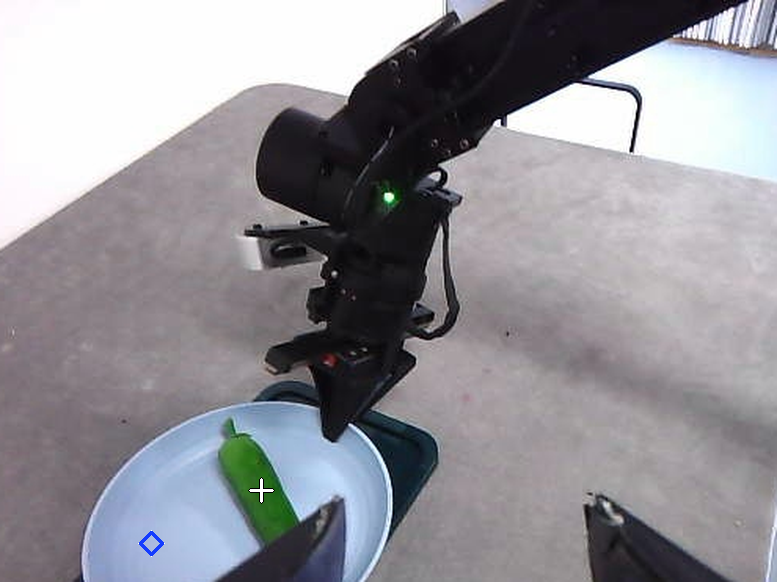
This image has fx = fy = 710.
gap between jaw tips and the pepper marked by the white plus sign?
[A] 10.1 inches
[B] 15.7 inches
B
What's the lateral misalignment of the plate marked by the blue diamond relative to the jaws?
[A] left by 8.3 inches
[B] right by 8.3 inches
A
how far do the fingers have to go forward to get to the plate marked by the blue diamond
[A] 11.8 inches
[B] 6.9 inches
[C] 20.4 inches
A
